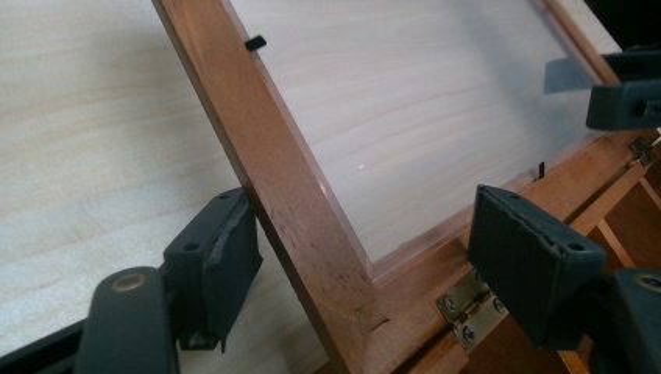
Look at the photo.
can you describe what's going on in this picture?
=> a wooden box with a clear-paneled lid is lying open on a pale wood-grain surface. dark gripper fingers reach in from the edges around the lid's frame, and metal hinges join the lid to the divided box at the lower right.
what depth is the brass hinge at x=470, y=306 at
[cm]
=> 8cm
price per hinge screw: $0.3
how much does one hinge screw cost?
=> $0.3 per screw
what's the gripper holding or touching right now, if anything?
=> the dark fingers are on either side of the wooden frame's corner, but it isn't clear that they're gripping it.
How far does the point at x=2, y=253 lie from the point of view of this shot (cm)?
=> 9cm
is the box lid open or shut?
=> the lid is open, folded back on its hinges.
